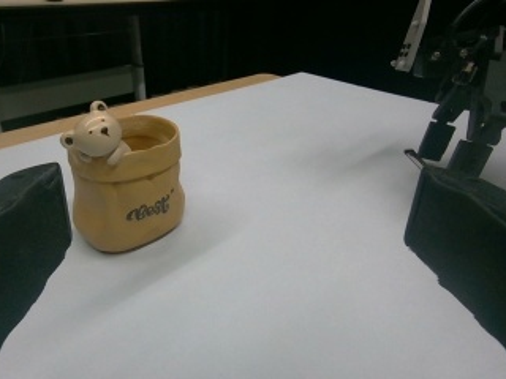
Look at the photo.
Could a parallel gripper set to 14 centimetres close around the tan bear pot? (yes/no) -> Yes.
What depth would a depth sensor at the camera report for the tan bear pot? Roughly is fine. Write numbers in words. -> Twenty-two centimetres.
